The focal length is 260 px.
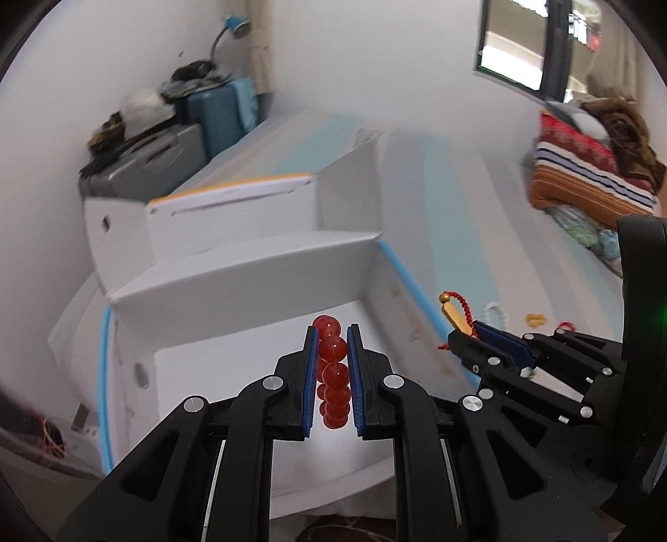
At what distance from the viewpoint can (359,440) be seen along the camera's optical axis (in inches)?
9.56

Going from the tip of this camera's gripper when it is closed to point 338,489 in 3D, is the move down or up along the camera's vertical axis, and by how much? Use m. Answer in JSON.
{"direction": "down", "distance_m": 0.198}

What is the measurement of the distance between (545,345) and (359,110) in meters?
1.230

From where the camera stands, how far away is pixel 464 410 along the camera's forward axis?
2.42 inches

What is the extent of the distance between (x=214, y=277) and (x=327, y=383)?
0.185 m

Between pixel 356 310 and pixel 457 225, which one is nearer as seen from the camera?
pixel 356 310

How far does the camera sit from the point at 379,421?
6.6 cm

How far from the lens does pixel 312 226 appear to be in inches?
19.72

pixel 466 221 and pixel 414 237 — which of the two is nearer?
pixel 414 237

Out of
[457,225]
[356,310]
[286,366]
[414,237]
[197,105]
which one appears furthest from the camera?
[197,105]

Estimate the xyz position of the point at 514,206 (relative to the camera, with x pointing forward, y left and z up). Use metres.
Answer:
(0.712, -0.643, 0.237)

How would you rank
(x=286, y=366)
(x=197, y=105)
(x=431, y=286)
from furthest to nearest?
(x=197, y=105)
(x=431, y=286)
(x=286, y=366)

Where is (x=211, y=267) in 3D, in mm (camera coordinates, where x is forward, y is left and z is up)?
(243, 122, 7)

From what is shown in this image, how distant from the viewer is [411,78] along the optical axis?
858 millimetres

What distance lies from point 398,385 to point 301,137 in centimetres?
98.1

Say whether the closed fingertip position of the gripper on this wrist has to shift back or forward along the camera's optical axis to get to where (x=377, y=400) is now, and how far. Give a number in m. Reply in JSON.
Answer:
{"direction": "back", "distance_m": 0.056}

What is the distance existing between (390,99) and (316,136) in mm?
434

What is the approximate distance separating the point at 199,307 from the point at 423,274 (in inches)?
14.11

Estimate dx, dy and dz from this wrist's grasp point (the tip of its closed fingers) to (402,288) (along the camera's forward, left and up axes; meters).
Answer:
(0.140, -0.078, 0.019)

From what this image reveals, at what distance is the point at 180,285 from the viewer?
235mm

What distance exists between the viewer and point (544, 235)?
0.614m

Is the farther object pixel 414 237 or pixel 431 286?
pixel 414 237

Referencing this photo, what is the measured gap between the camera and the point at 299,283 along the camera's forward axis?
30.5 centimetres

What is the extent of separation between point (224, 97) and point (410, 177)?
0.766 m

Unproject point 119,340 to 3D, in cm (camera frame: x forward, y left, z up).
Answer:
(19.8, 22.8, -7.2)

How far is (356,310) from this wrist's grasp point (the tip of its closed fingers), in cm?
24.0

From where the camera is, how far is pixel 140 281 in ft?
0.765
